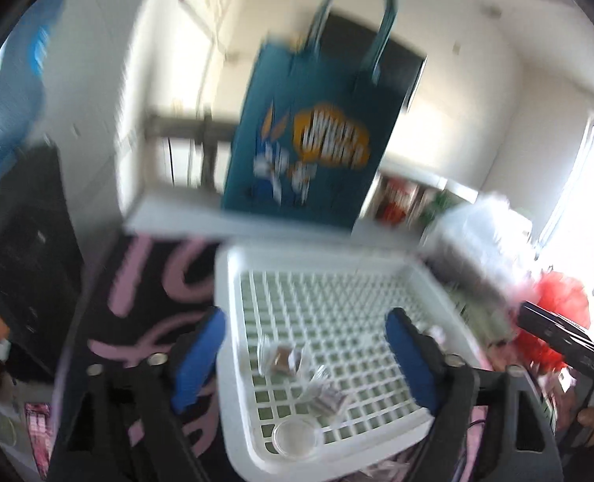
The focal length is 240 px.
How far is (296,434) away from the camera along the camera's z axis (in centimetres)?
14.8

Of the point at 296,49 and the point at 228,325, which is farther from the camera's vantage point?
the point at 296,49

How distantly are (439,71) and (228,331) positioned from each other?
2.023 meters

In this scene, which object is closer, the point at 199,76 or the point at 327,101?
the point at 327,101

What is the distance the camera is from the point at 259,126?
1.100 feet

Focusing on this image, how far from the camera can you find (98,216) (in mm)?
298

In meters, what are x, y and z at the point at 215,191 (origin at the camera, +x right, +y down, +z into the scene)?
(-0.155, -0.094, 0.439)

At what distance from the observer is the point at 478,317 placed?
347mm

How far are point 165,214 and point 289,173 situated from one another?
0.213m

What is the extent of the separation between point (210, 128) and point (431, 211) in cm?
51.8

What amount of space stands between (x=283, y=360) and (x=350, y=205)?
32.6 cm

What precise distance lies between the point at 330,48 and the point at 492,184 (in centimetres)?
246.8

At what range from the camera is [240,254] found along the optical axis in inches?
10.96

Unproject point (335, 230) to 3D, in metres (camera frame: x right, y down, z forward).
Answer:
(0.073, -0.021, 0.456)

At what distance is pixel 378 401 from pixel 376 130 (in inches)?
15.46

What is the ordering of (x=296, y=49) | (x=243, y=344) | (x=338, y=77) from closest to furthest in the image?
(x=243, y=344) → (x=296, y=49) → (x=338, y=77)

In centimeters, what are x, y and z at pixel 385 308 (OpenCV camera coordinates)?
(11.8, 9.0, 29.9)

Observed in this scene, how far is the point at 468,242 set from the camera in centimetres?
42.4

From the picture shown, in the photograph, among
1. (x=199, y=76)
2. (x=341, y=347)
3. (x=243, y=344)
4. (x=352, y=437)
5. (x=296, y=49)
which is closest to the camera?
(x=352, y=437)

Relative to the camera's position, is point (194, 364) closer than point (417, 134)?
Yes

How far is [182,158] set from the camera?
67.0 cm

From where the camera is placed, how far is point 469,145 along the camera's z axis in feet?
5.391

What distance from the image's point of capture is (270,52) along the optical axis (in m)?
0.261
